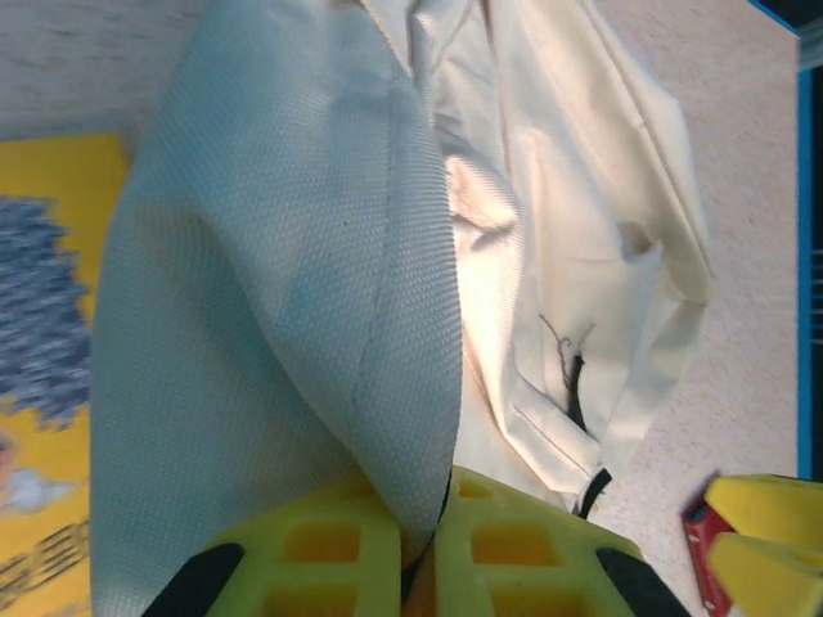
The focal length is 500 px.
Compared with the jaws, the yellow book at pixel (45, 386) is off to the left.
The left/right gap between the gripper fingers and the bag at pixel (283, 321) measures 20 millimetres left.
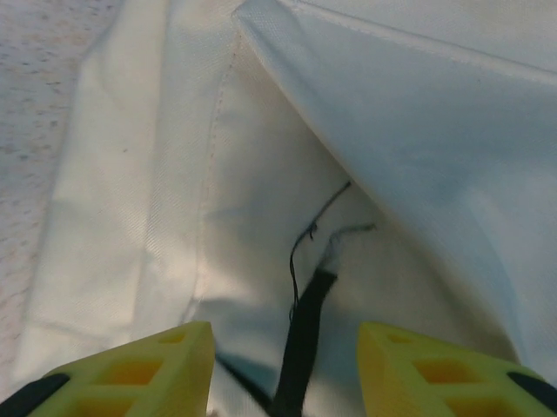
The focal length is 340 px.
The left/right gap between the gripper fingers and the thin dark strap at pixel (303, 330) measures 8 millimetres right.
